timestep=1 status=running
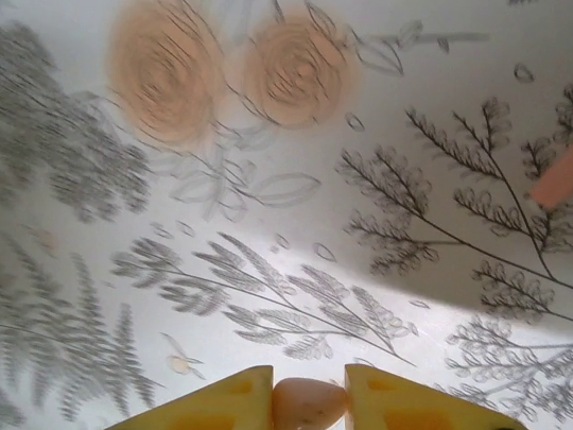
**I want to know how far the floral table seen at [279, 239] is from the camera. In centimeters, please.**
Roughly 12.2 cm.

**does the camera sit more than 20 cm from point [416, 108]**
no

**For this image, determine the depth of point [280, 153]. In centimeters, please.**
Roughly 11.4 cm.

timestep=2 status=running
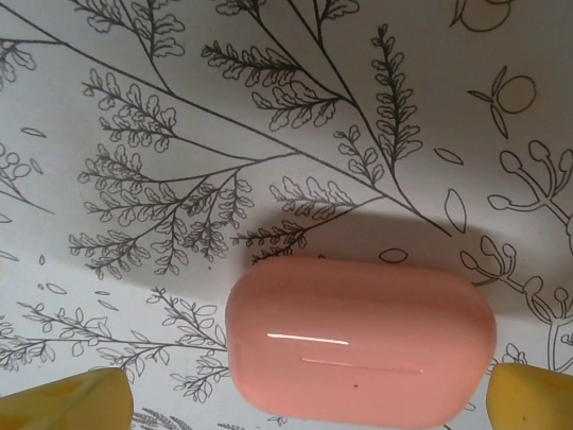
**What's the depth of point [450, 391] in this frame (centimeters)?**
That's 8.6 cm.

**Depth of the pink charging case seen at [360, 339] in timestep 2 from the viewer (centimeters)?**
It's about 8.2 cm away.

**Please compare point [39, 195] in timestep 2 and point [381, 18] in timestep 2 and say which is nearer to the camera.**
Pretty sure it's point [381, 18] in timestep 2.

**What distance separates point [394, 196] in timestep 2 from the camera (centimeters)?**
Looks like 8.7 cm.

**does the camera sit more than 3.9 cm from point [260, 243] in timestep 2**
yes

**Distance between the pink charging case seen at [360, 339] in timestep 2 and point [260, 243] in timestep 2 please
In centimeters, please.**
Straight line: 3.2 cm.

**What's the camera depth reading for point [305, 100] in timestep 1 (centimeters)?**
Approximately 10.7 cm.

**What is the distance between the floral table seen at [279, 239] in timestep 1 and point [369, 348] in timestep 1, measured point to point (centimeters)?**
Roughly 4.2 cm.

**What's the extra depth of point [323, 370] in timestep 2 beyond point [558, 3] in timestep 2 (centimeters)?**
Around 2.0 cm, I think.

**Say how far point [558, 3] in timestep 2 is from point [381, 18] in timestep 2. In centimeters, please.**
Close to 2.9 cm.

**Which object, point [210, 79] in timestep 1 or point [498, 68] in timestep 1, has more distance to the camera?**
Point [210, 79] in timestep 1 lies farther out.

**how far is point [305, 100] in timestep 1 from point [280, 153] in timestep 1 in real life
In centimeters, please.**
About 1.6 cm.

